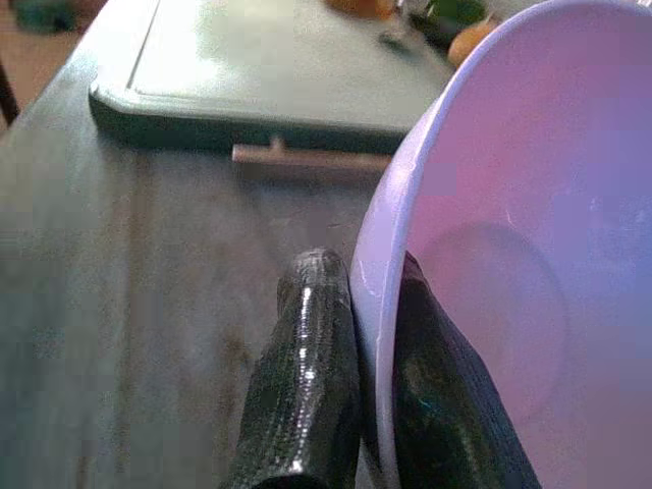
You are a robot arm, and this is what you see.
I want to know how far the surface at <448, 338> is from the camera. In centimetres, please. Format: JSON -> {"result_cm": 6.2}
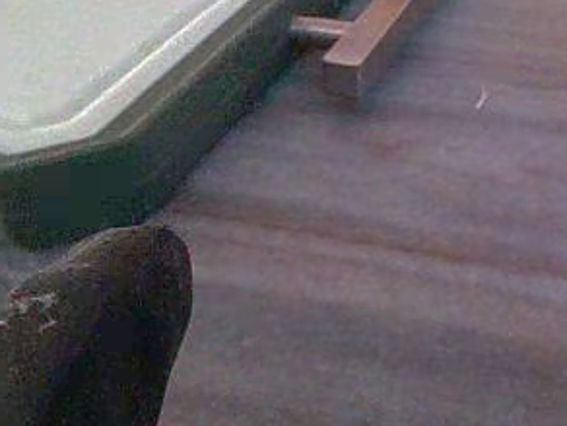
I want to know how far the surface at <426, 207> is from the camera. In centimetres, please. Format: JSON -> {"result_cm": 18.4}
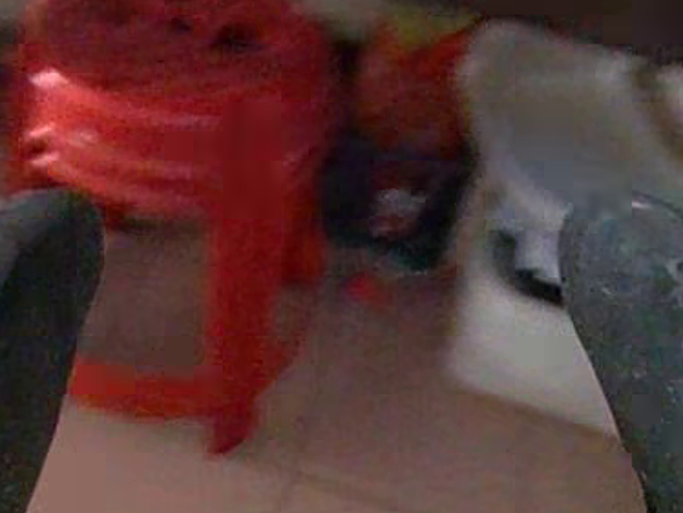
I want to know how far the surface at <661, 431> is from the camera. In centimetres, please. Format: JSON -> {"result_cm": 8.1}
